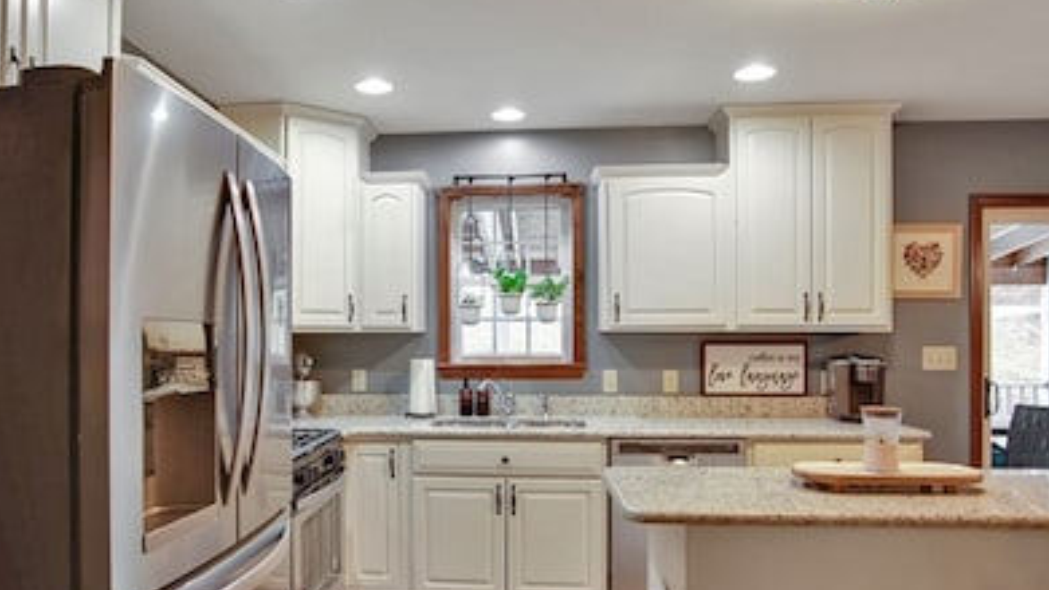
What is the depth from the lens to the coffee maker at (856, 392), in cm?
393.4
